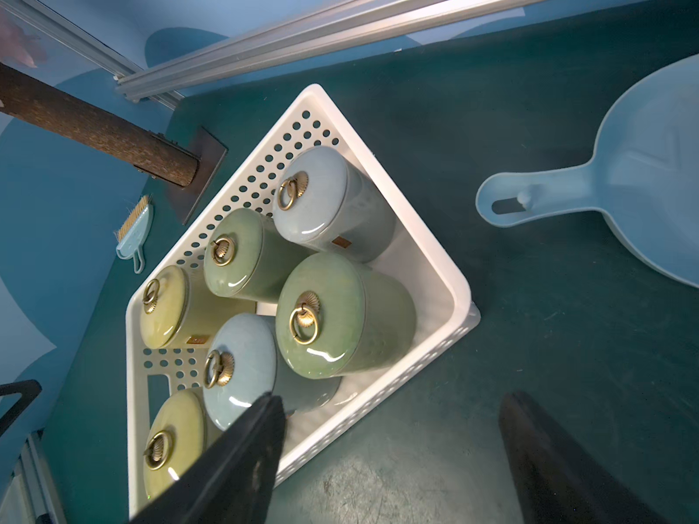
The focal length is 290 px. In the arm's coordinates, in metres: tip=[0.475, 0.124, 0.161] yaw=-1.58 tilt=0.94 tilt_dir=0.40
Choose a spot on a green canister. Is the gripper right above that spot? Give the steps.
Green canister: at (345, 326)
Going straight down, the gripper lands at: (488, 393)
Error right in the picture ≈ -0.064 m
Error up in the picture ≈ 0.038 m
Picture right, in the arm's axes = (cos(yaw), sin(yaw)) = (cos(-1.58), sin(-1.58)) = (-0.009, -1.000)
Picture up, in the arm's axes = (-sin(yaw), cos(yaw)) = (1.000, -0.009)
Move = error right × picture right + error up × picture up = -0.064 × (-0.009, -1.000) + 0.038 × (1.000, -0.009) = (0.039, 0.064) m
Target = tip + move = (0.475, 0.124) + (0.039, 0.064) = (0.514, 0.188) m
Length of the move = √(0.039² + 0.064²) = 0.075 m
Lined up (within 0.02 m)? 0.075 ≥ 0.02, so no
